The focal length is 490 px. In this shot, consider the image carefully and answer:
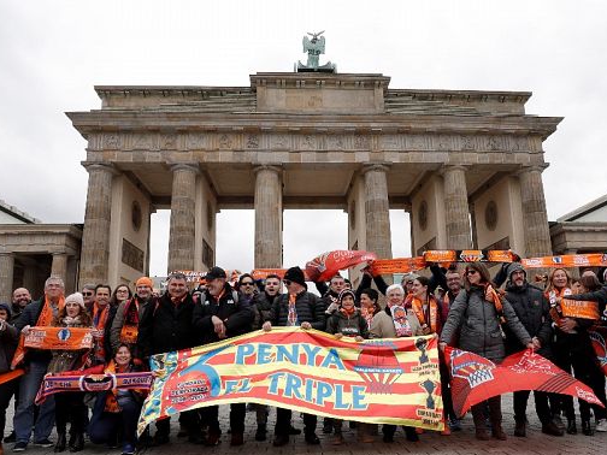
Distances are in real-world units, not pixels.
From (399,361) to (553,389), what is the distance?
194 centimetres

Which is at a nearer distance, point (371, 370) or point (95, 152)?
point (371, 370)

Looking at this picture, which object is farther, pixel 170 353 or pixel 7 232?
pixel 7 232

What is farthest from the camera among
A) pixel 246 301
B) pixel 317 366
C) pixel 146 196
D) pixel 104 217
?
pixel 146 196

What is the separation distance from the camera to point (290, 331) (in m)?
6.73

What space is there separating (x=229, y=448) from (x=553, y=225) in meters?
32.3

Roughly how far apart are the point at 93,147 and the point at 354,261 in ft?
74.9

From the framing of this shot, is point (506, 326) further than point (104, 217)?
No

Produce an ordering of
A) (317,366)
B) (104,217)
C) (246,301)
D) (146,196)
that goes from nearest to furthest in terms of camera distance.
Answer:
(317,366), (246,301), (104,217), (146,196)

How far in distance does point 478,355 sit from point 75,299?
5.81 metres

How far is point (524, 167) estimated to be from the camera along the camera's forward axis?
29.7 m

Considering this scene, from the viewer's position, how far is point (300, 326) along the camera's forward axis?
691 centimetres

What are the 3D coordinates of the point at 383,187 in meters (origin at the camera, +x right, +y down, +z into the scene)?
(4.86, -2.46, 29.20)

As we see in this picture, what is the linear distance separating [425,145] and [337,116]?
18.8ft

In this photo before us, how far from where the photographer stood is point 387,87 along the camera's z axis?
3228cm

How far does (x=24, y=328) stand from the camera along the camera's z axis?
22.6ft

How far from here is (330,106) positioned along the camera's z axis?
3079 cm

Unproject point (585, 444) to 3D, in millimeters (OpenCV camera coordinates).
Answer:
(3515, 2698, 6040)

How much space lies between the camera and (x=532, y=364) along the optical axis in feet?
21.2

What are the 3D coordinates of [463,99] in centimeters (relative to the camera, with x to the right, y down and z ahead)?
(1112, -894, 3328)

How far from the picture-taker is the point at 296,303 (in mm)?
7446

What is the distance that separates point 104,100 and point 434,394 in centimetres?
3224

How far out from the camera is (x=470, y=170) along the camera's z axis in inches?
1221
